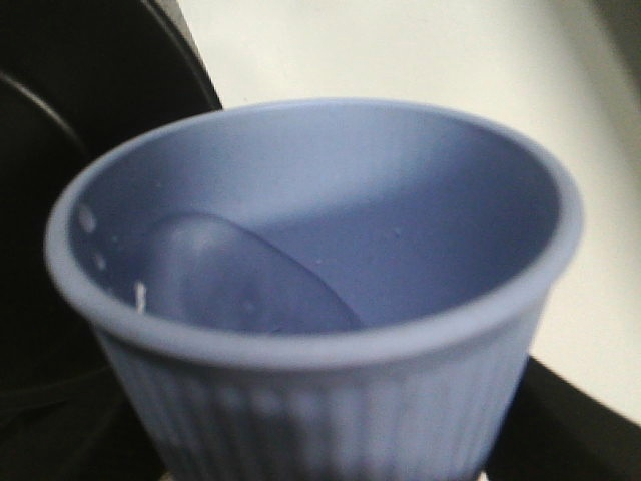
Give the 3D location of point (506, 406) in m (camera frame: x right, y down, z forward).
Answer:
(0.030, 0.029, 0.082)

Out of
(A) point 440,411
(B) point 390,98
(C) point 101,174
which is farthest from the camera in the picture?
(B) point 390,98

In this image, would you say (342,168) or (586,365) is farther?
(586,365)

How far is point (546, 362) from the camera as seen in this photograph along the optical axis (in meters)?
0.345

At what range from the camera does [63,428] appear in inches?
2.91

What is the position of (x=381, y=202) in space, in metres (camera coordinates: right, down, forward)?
(0.015, -0.007, 0.126)

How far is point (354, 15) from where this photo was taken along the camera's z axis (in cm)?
37.9

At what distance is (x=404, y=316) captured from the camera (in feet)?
0.435

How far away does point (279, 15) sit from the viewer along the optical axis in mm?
414

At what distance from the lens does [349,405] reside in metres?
0.058

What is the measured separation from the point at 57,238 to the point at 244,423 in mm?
38

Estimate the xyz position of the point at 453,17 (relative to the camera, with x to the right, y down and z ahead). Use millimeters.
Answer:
(89, -147, 341)

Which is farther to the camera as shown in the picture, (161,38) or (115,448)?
(161,38)

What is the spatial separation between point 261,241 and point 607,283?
277 millimetres

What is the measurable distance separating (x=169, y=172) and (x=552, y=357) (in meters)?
0.320

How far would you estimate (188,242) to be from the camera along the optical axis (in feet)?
0.363

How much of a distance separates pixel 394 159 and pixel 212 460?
0.258ft

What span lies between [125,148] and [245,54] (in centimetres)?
37.2

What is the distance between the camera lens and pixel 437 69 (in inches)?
13.89

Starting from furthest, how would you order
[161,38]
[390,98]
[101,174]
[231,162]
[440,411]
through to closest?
[390,98] → [161,38] → [231,162] → [101,174] → [440,411]

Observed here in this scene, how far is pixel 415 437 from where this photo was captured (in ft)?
0.213

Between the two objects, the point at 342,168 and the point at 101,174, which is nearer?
the point at 101,174

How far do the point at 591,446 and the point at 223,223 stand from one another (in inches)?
3.36
